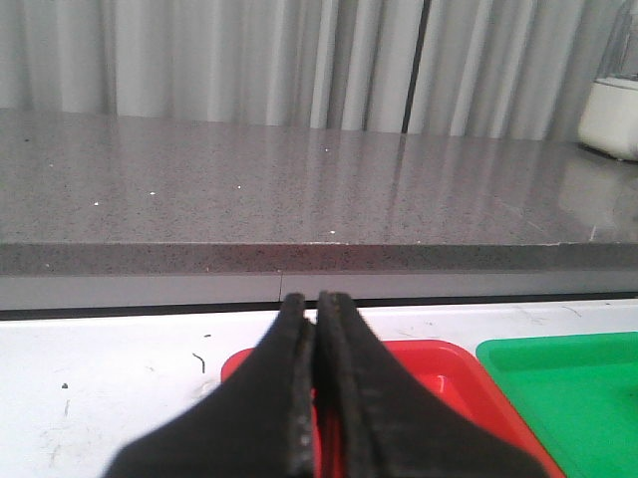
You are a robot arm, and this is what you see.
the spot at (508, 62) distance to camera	1.257 m.
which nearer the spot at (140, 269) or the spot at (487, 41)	The spot at (140, 269).
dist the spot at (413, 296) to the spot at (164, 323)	0.321 m.
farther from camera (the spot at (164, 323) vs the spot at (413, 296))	The spot at (413, 296).
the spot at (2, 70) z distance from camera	1.024 m.
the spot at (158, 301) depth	0.591 m.
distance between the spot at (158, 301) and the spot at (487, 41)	1.046 m.
